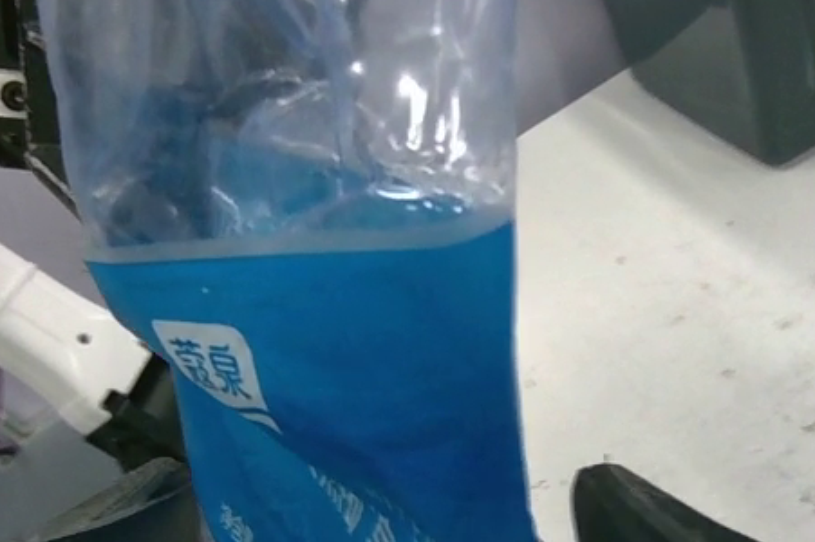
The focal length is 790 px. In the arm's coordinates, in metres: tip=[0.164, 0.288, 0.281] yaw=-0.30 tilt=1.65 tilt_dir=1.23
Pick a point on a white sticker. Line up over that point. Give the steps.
White sticker: pixel (208, 353)
Where the gripper would land: (387, 475)
Offset right in the picture ≈ 0.005 m (as if seen from straight overhead; perspective puts the point's pixel left of the landing spot)
Offset up in the picture ≈ -0.022 m (as if seen from straight overhead; perspective puts the point's pixel above the landing spot)
Picture right, in the arm's axes = (cos(yaw), sin(yaw)) = (cos(-0.30), sin(-0.30)) = (0.955, -0.296)
Picture up, in the arm's axes = (-sin(yaw), cos(yaw)) = (0.296, 0.955)
Move = offset right × picture right + offset up × picture up = 0.005 × (0.955, -0.296) + (-0.022) × (0.296, 0.955) = (-0.002, -0.022) m
Target = tip + move = (0.164, 0.288) + (-0.002, -0.022) = (0.162, 0.266) m
Length of the move = √((-0.002)² + (-0.022)²) = 0.022 m
Lined up before moving (within 0.02 m)? 0.022 ≥ 0.02, so no
